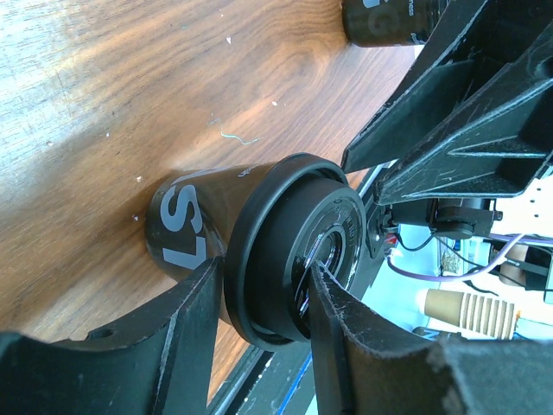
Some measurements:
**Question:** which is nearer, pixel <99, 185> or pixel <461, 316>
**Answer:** pixel <99, 185>

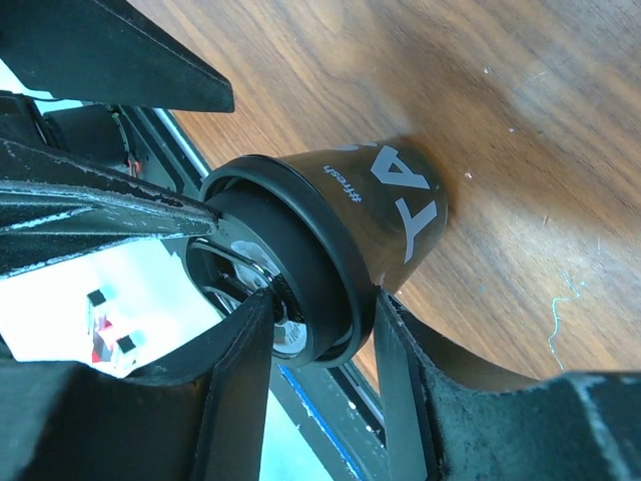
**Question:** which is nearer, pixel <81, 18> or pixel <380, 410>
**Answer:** pixel <81, 18>

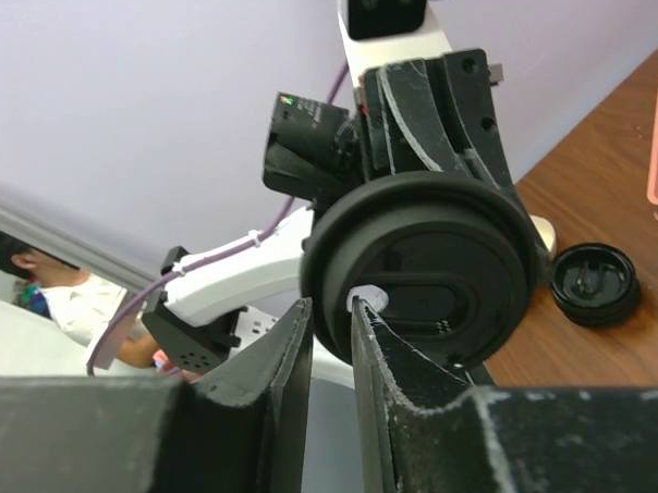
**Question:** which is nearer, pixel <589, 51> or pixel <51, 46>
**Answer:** pixel <51, 46>

